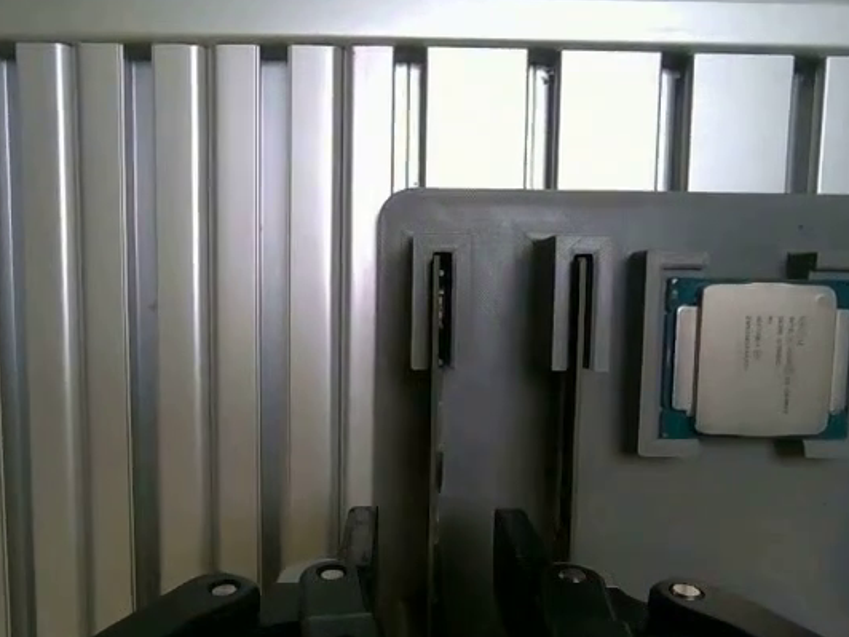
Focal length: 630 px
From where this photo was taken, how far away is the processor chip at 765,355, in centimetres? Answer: About 17.0cm
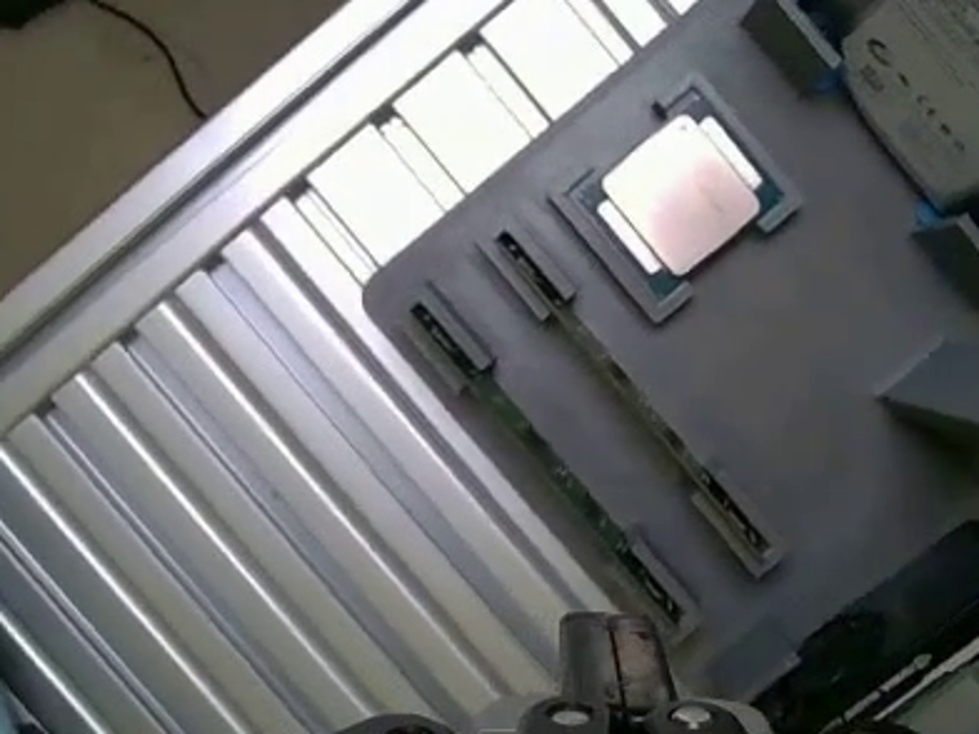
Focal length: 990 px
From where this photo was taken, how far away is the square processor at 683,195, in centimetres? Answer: About 32.3cm
